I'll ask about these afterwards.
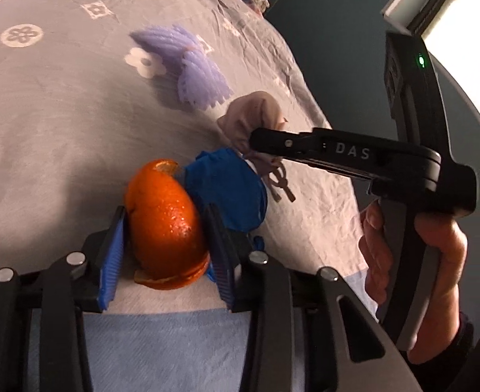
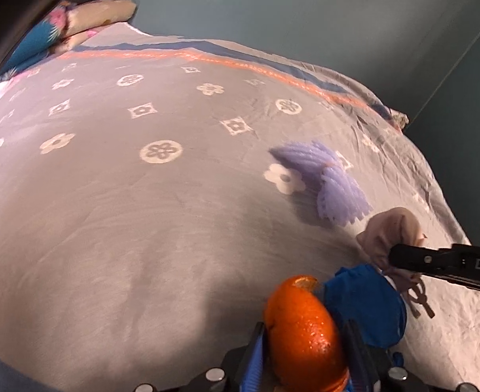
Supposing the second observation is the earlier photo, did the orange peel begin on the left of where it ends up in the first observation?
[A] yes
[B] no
[B]
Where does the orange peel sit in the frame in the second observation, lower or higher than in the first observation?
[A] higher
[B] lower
[B]
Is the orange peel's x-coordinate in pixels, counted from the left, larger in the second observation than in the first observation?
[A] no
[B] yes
[B]
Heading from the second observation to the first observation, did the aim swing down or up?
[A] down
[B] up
[A]
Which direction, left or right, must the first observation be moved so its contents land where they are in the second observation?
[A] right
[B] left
[A]
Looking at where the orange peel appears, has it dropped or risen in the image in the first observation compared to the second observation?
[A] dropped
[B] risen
[B]
